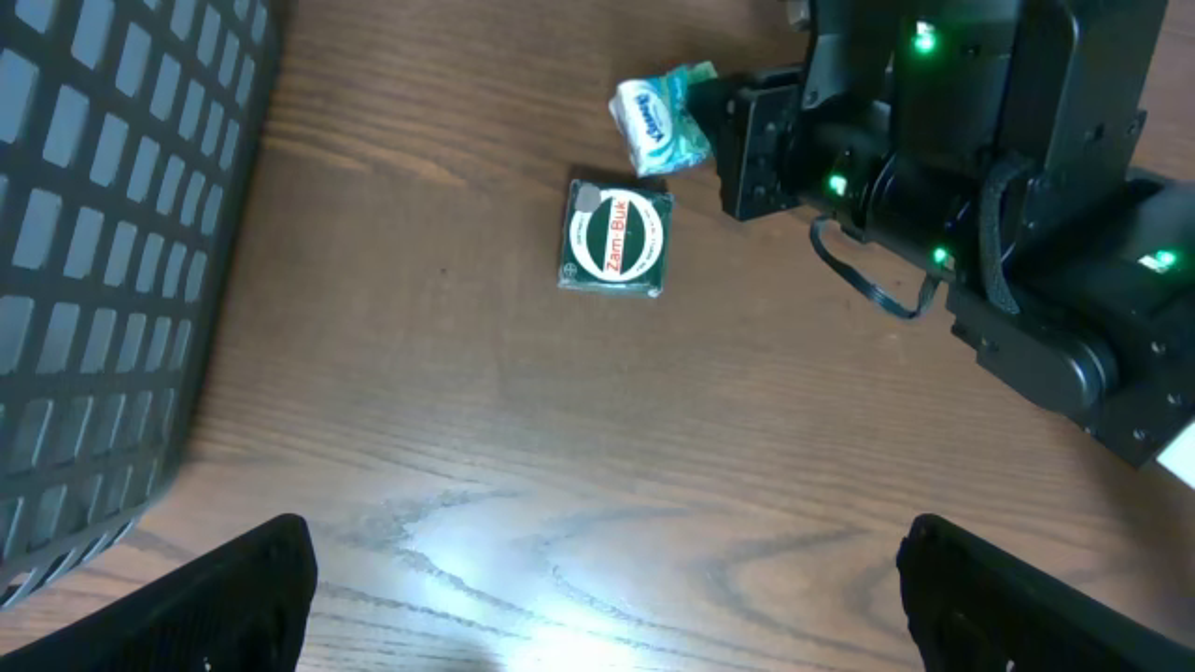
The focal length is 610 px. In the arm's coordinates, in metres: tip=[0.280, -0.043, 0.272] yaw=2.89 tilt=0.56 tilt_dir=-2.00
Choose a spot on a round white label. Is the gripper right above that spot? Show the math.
Round white label: pixel (617, 239)
Spot straight below the gripper: (549, 435)
Gap right in the image: about 0.037 m
Gap up in the image: about 0.117 m
Image right, in the arm's axes = (cos(yaw), sin(yaw)) = (cos(2.89), sin(2.89)) = (-0.969, 0.249)
Image up, in the arm's axes = (-sin(yaw), cos(yaw)) = (-0.249, -0.969)
Move = gap right * image right + gap up * image up = 0.037 * (-0.969, 0.249) + 0.117 * (-0.249, -0.969) = (-0.065, -0.104) m
New position = tip + move = (0.280, -0.043) + (-0.065, -0.104) = (0.215, -0.147) m
Distance to move = sqrt((-0.065)^2 + (-0.104)^2) = 0.123 m
Lined up (within 0.02 m)? 0.123 >= 0.02, so no
